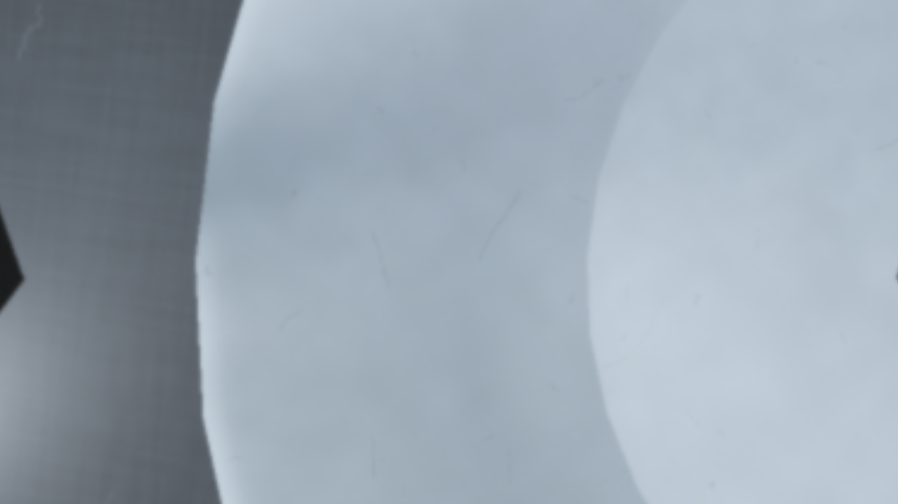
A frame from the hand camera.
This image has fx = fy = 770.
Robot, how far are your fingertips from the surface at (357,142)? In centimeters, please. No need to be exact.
Approximately 2 centimetres.
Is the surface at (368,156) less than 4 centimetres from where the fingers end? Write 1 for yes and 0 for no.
1
